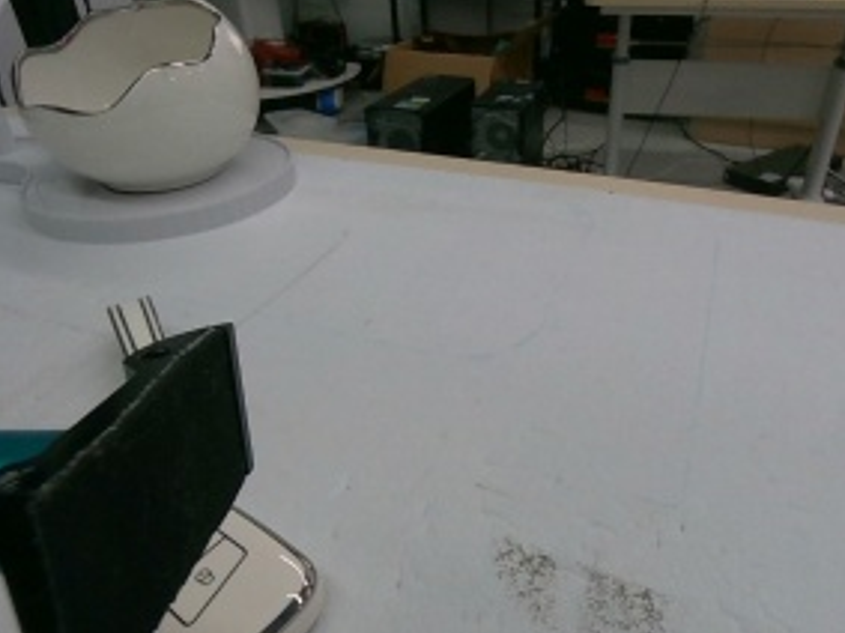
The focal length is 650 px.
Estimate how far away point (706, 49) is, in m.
1.95
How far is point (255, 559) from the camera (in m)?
0.17
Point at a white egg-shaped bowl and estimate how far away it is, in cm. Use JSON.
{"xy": [138, 91], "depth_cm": 34.3}
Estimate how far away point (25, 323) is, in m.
0.30
